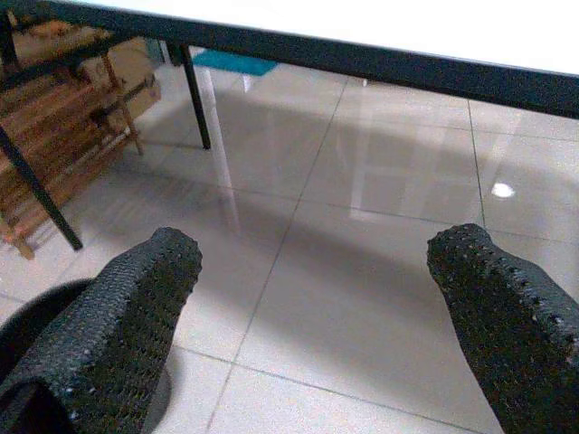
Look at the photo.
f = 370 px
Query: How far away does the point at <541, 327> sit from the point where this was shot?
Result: 0.061m
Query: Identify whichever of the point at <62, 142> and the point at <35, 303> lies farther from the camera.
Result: the point at <62, 142>
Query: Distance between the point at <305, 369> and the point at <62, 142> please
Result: 1.016m
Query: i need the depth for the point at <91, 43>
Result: 0.918m
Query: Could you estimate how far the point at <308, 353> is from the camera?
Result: 0.793m
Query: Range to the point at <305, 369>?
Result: 0.770m
